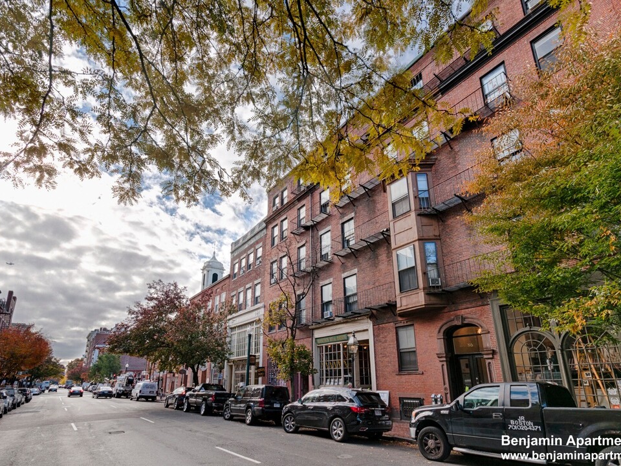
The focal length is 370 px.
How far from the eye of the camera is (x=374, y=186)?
19.7m

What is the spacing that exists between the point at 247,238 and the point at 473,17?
31920 mm

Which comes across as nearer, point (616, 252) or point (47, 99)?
point (47, 99)

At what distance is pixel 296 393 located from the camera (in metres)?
23.1

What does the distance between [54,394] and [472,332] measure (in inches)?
3286

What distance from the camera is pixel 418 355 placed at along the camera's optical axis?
51.4 feet

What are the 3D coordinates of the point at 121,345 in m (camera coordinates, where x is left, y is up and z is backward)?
(13.85, -8.28, -27.69)

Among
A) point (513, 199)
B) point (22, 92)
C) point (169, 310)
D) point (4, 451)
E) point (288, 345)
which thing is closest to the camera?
point (22, 92)

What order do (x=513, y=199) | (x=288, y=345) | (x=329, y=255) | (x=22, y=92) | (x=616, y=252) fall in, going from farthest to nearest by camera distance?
(x=329, y=255), (x=288, y=345), (x=513, y=199), (x=616, y=252), (x=22, y=92)

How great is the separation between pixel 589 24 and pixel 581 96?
274 inches

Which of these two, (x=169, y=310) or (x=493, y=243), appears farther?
(x=169, y=310)

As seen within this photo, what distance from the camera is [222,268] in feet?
158

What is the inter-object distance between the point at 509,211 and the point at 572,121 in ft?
7.50

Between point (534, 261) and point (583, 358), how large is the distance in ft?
19.1

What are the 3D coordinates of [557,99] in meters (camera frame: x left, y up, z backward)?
(-5.53, 2.97, -7.96)

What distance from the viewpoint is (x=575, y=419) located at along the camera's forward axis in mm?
6782

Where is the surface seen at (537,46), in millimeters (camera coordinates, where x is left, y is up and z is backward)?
(-8985, 7364, -14110)

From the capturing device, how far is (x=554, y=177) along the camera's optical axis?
734cm

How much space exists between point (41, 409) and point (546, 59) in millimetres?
37783

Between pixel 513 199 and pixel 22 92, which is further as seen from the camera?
pixel 513 199

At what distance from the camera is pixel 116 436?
507 inches

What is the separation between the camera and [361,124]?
4966mm

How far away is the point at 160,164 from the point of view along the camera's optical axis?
16.5ft
